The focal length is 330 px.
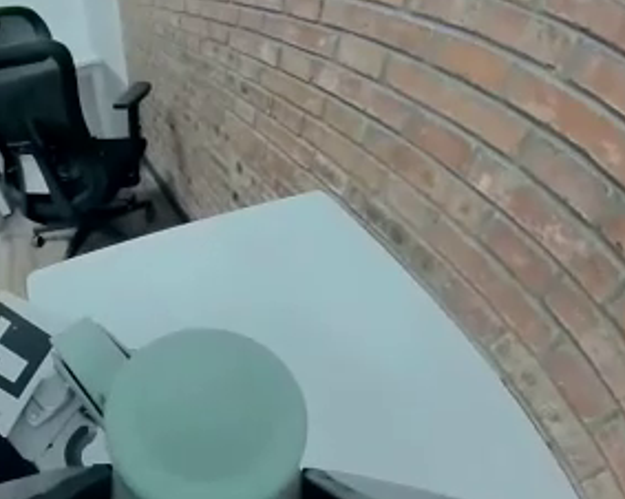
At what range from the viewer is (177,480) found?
0.168ft

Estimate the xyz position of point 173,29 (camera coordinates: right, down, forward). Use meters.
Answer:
(-0.462, -0.855, 1.112)

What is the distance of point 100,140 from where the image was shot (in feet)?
4.143

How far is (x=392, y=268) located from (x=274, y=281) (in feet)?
0.712

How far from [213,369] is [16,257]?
6.401 ft

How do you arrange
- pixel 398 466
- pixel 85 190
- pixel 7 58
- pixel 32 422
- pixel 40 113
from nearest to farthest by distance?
pixel 32 422 → pixel 398 466 → pixel 7 58 → pixel 40 113 → pixel 85 190

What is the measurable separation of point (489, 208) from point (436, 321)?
0.623 feet

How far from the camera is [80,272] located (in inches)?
17.59

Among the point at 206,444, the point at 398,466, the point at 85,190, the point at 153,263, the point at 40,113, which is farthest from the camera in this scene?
the point at 85,190

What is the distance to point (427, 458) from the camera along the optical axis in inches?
15.00

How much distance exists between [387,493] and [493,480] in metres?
0.454

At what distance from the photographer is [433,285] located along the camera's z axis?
1.900 feet

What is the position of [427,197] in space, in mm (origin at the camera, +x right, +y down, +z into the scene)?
(183, -84, 554)

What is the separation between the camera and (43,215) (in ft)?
3.327

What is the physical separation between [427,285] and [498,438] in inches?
10.34

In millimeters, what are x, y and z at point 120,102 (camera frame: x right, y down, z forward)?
(-657, -570, 1063)

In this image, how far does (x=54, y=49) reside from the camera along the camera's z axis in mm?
672

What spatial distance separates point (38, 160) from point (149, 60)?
0.833 m

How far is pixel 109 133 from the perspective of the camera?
1714mm

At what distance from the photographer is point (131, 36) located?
5.063 ft

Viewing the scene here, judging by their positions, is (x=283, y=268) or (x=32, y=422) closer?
(x=32, y=422)

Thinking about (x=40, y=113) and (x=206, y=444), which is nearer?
(x=206, y=444)
